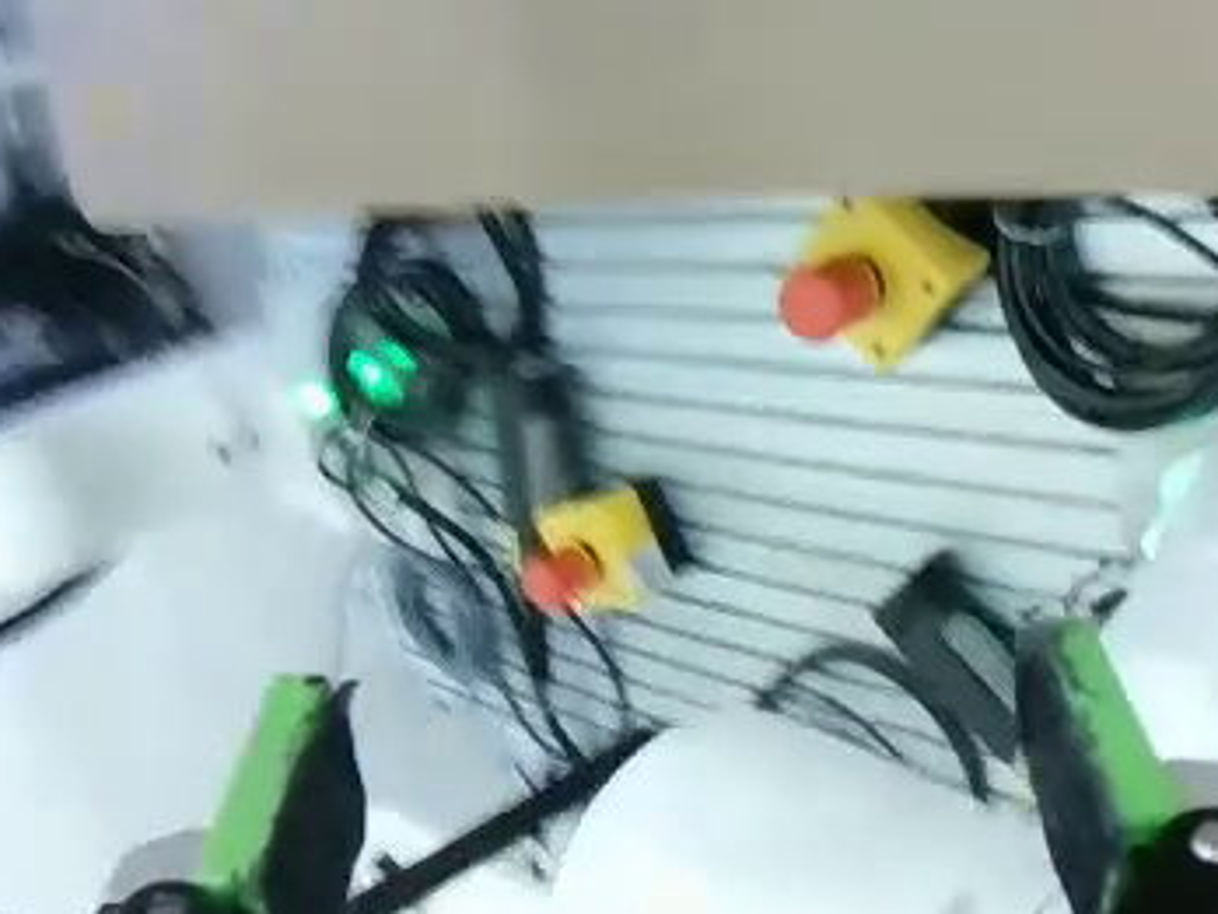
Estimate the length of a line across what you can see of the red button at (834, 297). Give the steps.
Real size ~ 4.6 cm
Endpoints: (782, 297), (880, 297)
Size in pixels = 880 - 782 = 98 px
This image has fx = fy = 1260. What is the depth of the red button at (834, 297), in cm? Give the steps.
Depth = focal length * real size / size in pixels = 1260 * 4.6 / 98 = 59.1 cm
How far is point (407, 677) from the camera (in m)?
1.189
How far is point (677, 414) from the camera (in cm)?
82.4
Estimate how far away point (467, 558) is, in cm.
100.2
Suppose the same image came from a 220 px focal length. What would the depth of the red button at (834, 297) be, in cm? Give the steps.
Depth = focal length * real size / size in pixels = 220 * 4.6 / 98 = 10.3 cm
